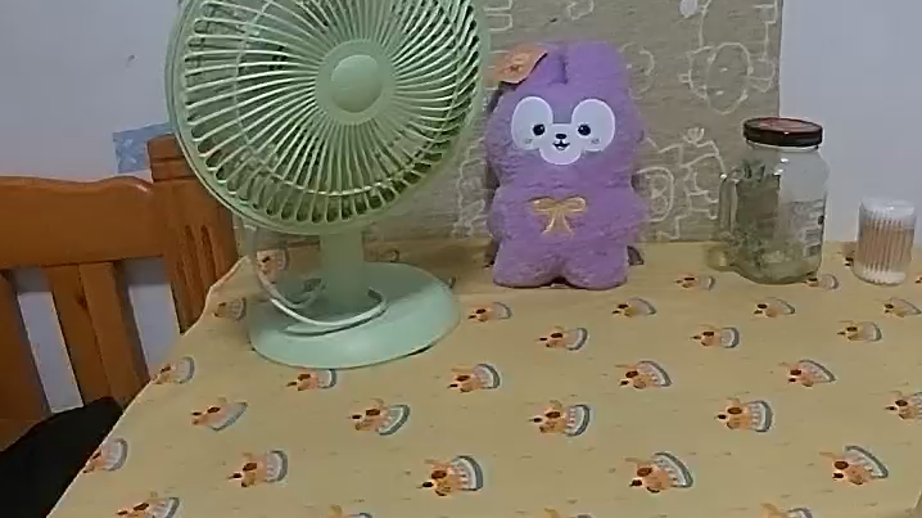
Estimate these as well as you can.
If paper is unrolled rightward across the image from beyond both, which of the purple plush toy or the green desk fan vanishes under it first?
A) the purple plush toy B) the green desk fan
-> B
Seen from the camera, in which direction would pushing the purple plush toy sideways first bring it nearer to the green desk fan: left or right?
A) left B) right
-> A
